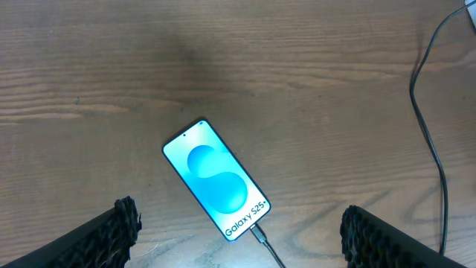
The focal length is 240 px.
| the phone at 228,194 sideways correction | 1.5 cm left |
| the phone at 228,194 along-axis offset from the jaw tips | 18.2 cm |
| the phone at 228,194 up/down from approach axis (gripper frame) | 14.0 cm down |
